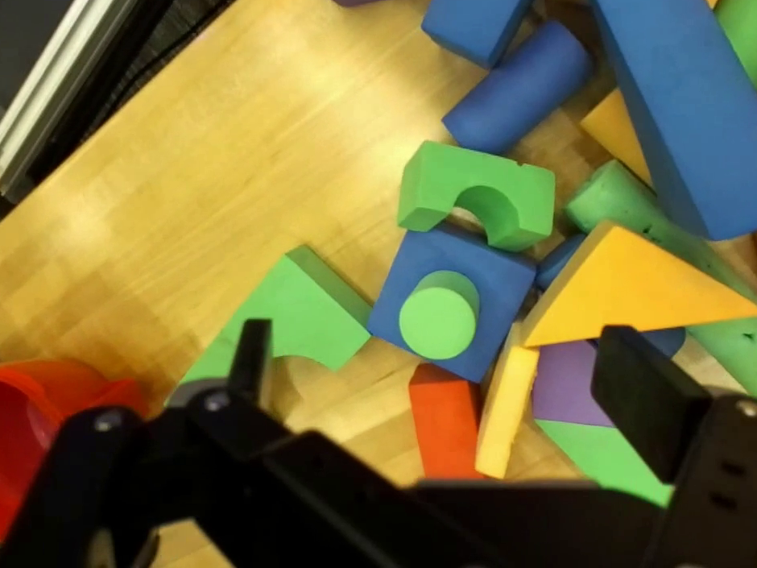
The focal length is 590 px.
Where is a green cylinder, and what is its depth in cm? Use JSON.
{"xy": [438, 318], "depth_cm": 29.9}
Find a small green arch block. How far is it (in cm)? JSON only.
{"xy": [428, 180], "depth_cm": 30.3}
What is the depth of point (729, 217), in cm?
22.7
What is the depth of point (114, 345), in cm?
47.2
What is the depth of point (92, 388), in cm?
45.1
